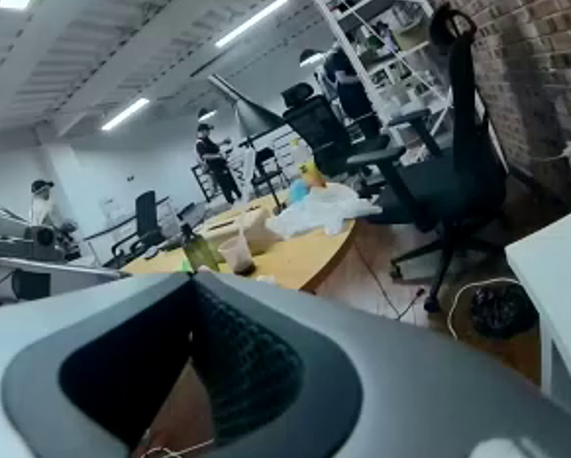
Of the spot at (51, 168) and the spot at (348, 244), the more distant from the viewpoint is the spot at (51, 168).
Measured from the camera, the spot at (256, 107) is 2.8 feet away.
From the lens, the spot at (179, 54) is about 12.9 feet away.
The spot at (73, 154) and the spot at (342, 99) differ in depth, and the closer of them is the spot at (342, 99).
